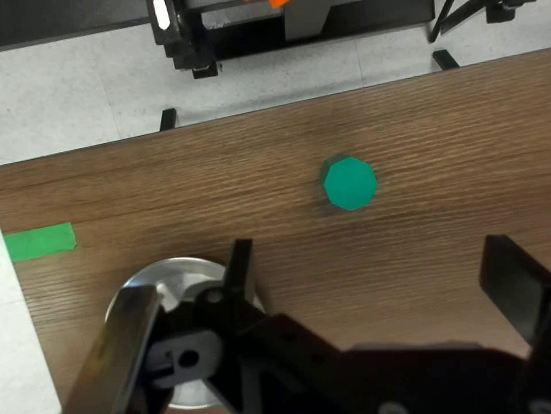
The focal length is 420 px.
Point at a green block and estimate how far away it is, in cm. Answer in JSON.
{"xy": [349, 179], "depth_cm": 32.2}
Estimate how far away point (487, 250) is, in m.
0.16
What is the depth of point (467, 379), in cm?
8.8
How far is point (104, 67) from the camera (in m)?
1.03
